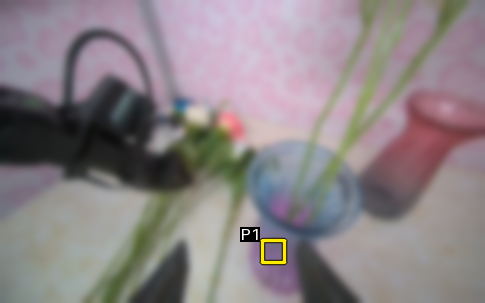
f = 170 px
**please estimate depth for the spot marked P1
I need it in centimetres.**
20.0

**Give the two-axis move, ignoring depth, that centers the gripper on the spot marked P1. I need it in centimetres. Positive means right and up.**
+4.0, -10.1

